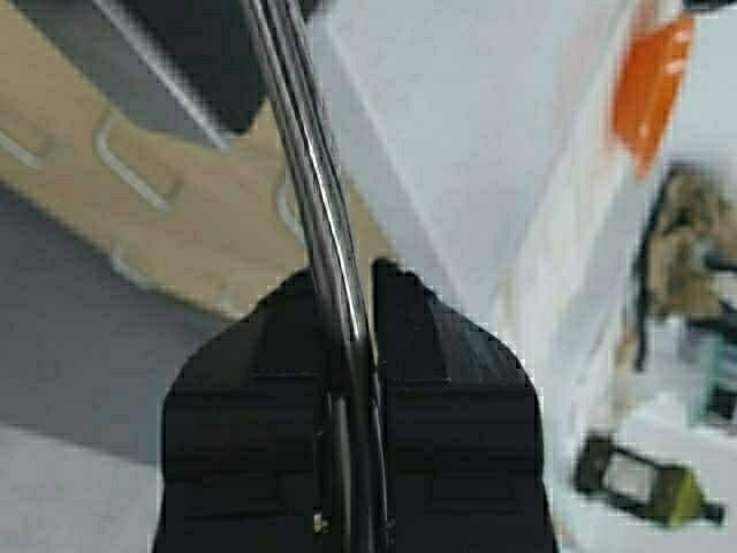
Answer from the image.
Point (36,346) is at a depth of 1124mm.
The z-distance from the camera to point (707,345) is 1472mm.
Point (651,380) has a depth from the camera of 1453mm.
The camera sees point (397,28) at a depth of 346mm.
